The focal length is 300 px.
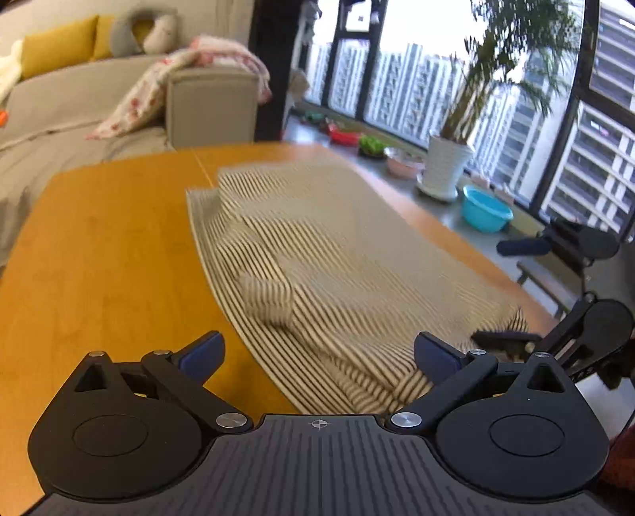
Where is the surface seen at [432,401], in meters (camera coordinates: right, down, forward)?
(0.030, 0.037, 0.069)

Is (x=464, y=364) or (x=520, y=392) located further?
(x=464, y=364)

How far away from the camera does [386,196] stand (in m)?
0.427

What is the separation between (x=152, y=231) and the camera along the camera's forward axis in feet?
0.861

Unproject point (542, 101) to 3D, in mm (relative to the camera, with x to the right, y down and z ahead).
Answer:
(1422, -1023, 1277)

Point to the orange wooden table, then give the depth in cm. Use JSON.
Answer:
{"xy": [99, 246], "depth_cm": 23.0}

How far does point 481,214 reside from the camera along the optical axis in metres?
1.607

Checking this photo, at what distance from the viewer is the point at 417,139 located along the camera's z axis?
7.800ft

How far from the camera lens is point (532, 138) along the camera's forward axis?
1514 mm

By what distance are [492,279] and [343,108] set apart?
320.9 centimetres

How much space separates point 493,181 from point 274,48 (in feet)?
5.786

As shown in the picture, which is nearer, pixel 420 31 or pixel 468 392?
pixel 468 392

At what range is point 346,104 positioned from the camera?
9.631 feet

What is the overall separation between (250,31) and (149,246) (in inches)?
43.98

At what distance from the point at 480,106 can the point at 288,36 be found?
1214mm

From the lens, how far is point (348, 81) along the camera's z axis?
2.790m

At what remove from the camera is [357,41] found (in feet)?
7.993

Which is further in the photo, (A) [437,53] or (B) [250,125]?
(A) [437,53]
